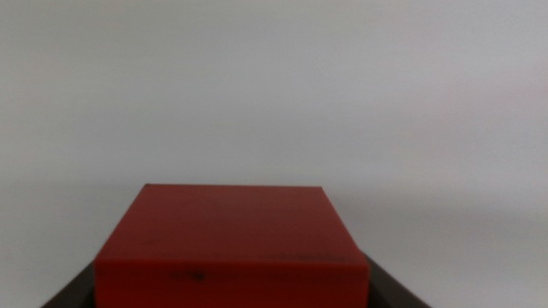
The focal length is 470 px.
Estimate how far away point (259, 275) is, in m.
0.092
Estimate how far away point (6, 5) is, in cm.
19.2
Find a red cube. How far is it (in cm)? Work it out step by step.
Pixel: (232, 266)
Opposite edges: (94, 266), (368, 266)
Span in pixels = 368 − 94 = 274 px
True span ≈ 5.6 cm
Depth = focal length × true span / span in pixels = 470 × 5.6 / 274 = 9.6 cm
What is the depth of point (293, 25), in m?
0.187
